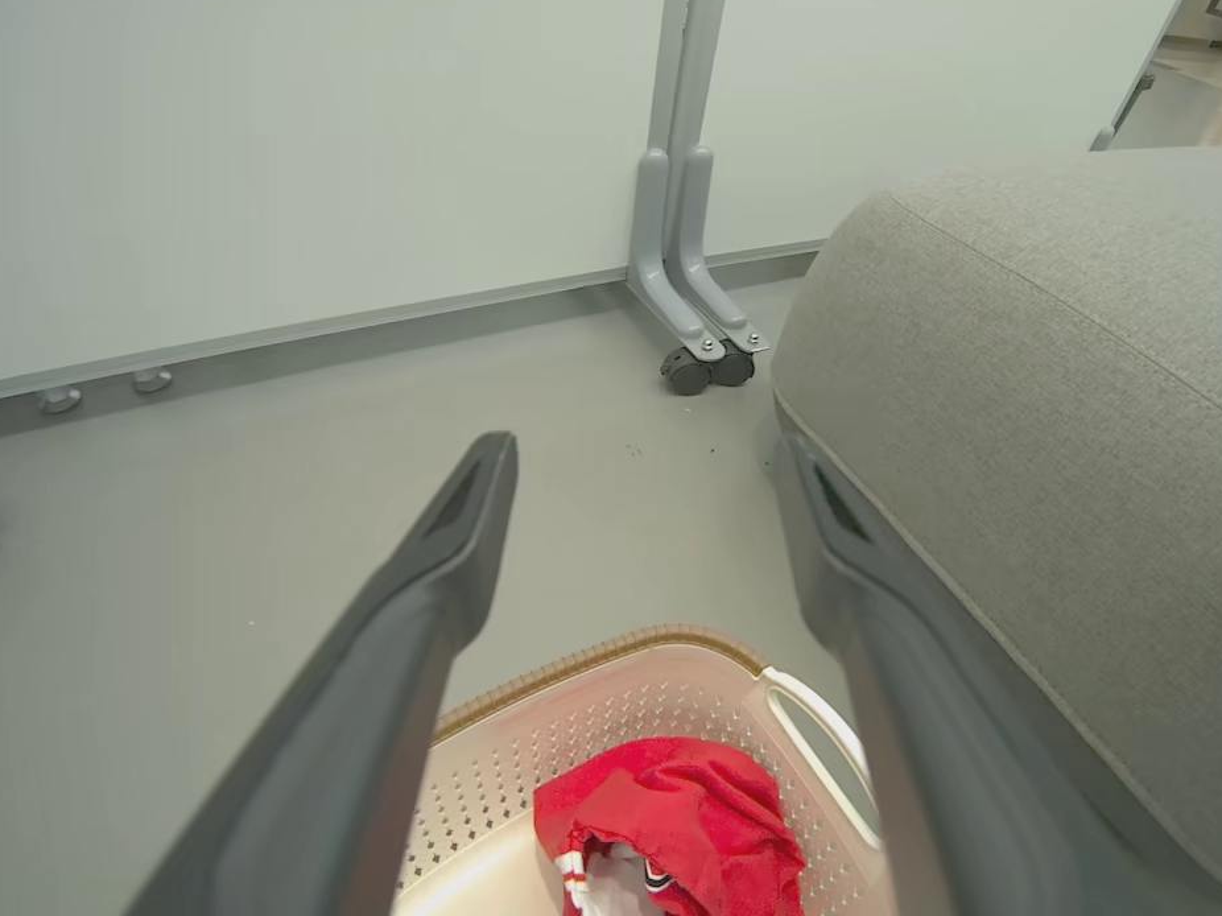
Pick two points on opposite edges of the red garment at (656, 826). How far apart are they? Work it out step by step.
True size ≈ 15.1 cm
Endpoints: (536, 826), (787, 826)
Size in the image = 787 - 536 = 251 px
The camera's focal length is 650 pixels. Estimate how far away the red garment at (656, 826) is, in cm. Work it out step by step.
Distance = focal length × true size / size in the image = 650 × 15.1 / 251 = 39.1 cm
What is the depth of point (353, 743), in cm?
6.0
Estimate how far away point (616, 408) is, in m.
0.78
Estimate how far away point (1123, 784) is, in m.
0.41
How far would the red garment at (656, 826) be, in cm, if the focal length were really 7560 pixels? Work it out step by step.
Distance = focal length × true size / size in the image = 7560 × 15.1 / 251 = 454.8 cm
